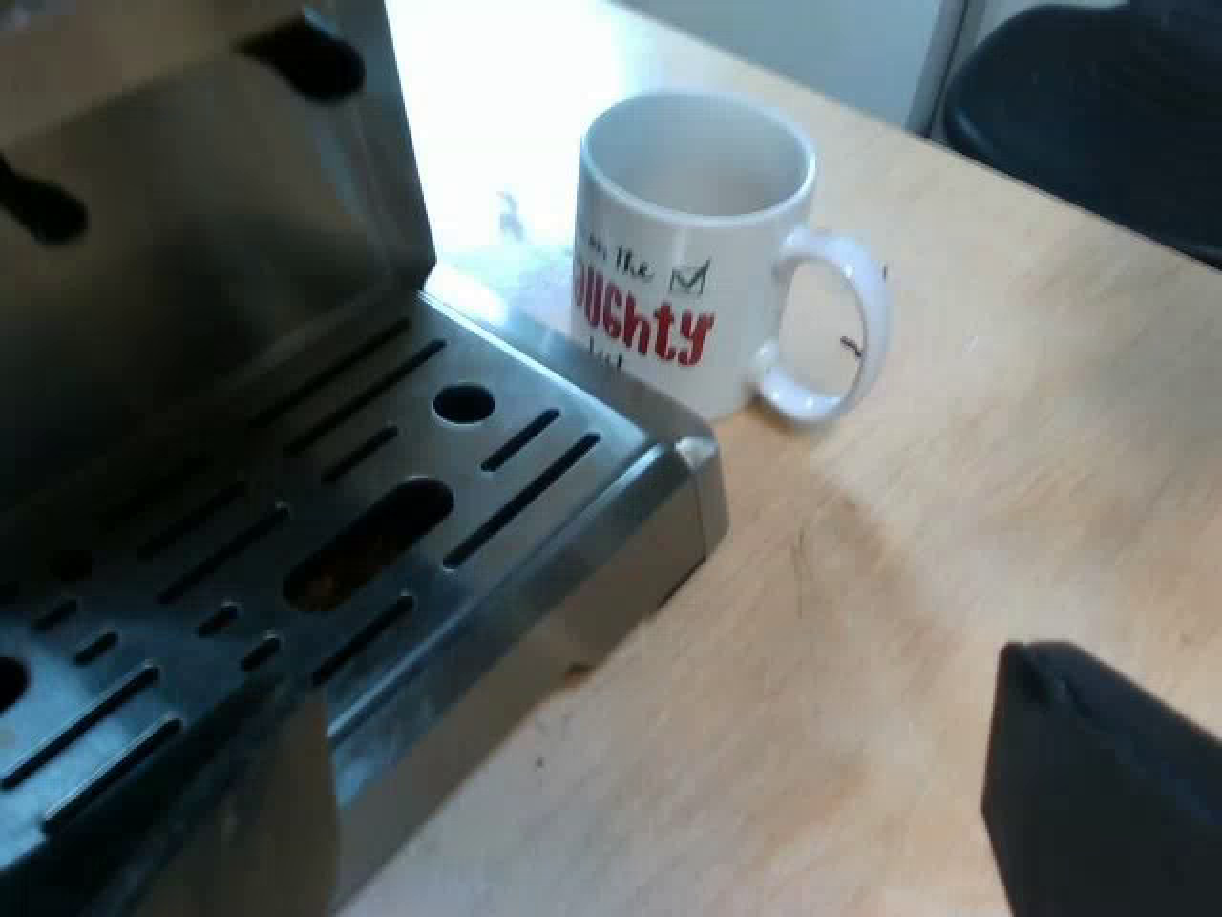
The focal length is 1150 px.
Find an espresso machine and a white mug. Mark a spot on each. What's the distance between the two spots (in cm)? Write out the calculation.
Espresso machine: at (382, 528), depth: about 32.4 cm
White mug: at (659, 287), depth: about 38.2 cm
Offset across the image: about 11.1 cm
Depth offset = 38.2 - 32.4 = 5.8 cm
Total distance = sqrt(offset across the image^2 + depth offset^2) = sqrt(11.1^2 + 5.8^2) = 12.5 cm
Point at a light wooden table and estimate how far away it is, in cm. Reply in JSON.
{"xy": [974, 497], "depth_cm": 42.3}
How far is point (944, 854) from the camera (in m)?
0.329
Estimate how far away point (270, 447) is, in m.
0.332
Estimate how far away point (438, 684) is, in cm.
28.9
